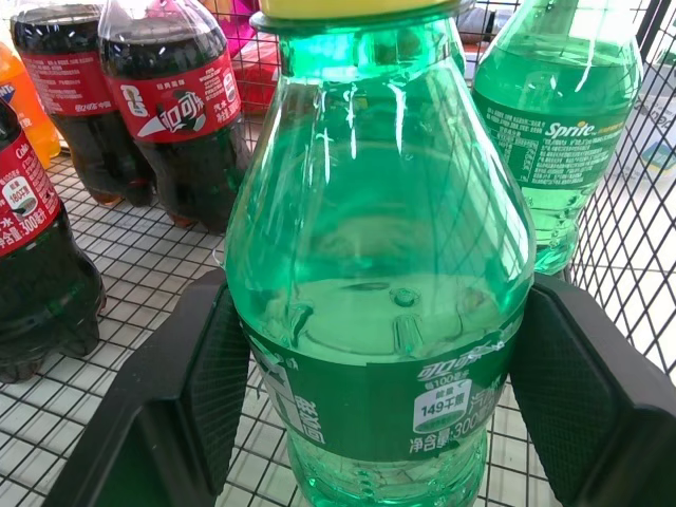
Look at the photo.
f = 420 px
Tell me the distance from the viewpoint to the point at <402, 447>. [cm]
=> Estimated at 7.8 centimetres.
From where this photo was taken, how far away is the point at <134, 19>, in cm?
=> 19.7 centimetres or so.
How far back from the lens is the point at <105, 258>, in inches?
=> Approximately 10.6 inches.
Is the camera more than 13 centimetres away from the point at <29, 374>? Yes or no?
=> yes
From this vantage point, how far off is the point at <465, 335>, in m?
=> Close to 0.065 metres.
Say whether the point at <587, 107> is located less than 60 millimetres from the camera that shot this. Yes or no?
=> no
